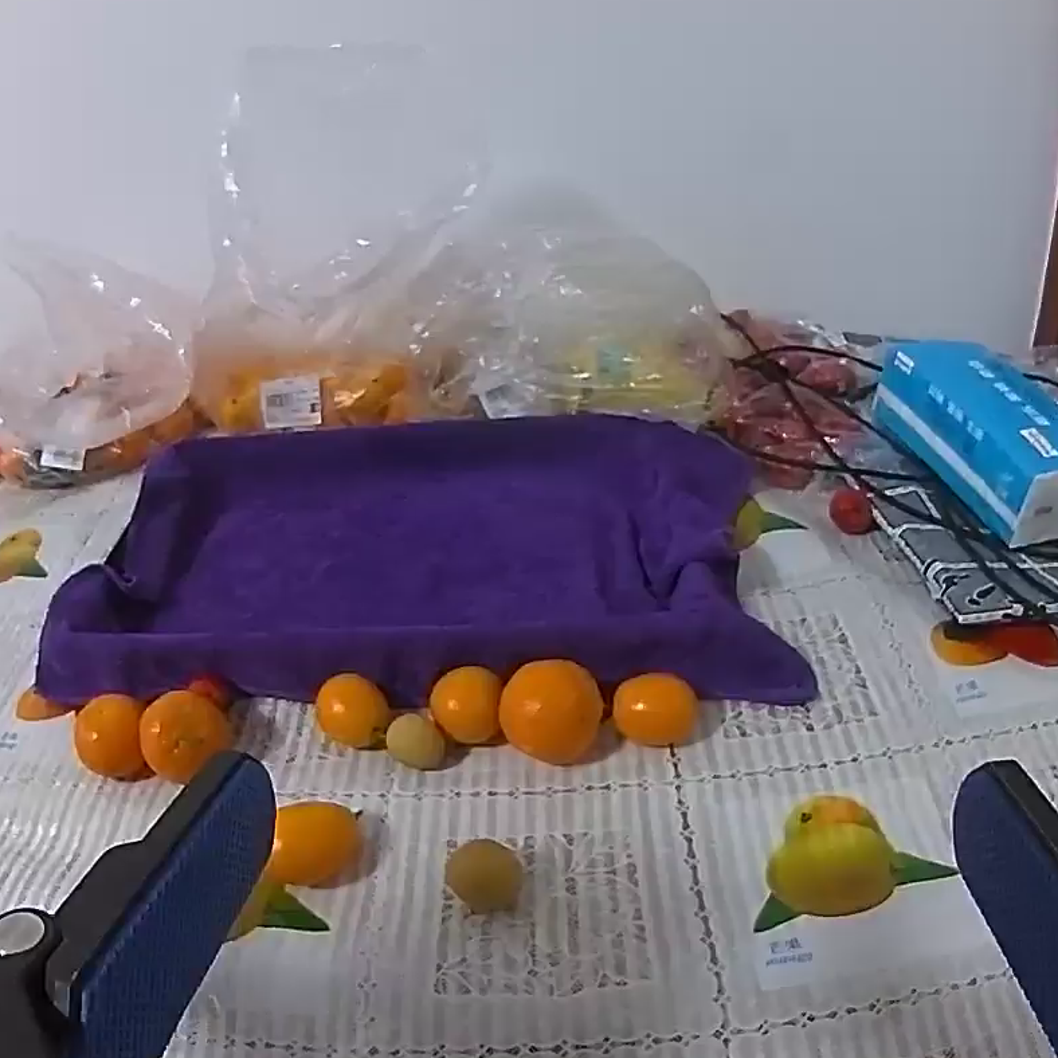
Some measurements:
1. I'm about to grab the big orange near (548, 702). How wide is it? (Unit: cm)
4.2 cm or so.
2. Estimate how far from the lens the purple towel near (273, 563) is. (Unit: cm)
Roughly 45.5 cm from the viewpoint.
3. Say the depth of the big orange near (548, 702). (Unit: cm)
Looks like 33.2 cm.
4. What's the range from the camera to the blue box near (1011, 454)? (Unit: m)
Around 0.429 m.
